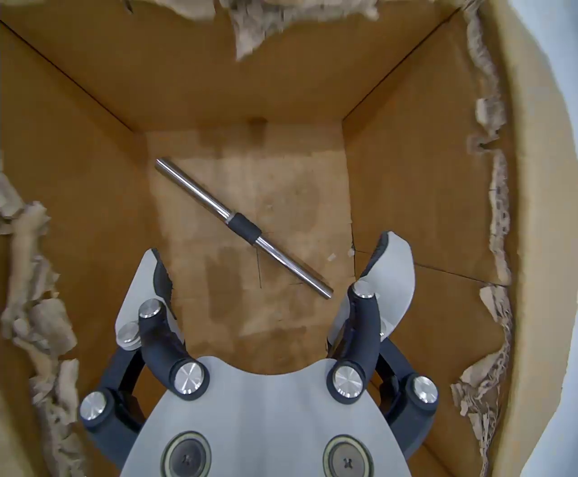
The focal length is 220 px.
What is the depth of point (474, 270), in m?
0.124
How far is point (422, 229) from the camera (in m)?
0.157
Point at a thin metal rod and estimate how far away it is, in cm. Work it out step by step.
Location: (165, 166)
Edge pixels: (156, 159), (230, 216)
Apparent span = √((230 − 156)² + (216 − 159)²) = 93 px
Real span ≈ 8.7 cm
Depth = focal length × real span ÷ apparent span = 220 × 8.7 ÷ 93 = 20.6 cm
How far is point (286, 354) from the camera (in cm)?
25.1
